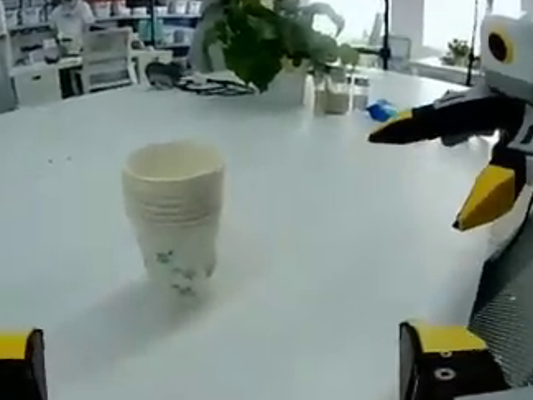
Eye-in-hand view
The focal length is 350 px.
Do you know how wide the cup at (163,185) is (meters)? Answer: Best guess: 0.062 m.
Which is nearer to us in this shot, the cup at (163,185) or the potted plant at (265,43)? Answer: That would be the cup.
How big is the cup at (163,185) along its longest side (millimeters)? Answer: It's about 116 mm long.
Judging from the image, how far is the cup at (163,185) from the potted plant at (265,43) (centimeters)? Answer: About 67.8 cm.
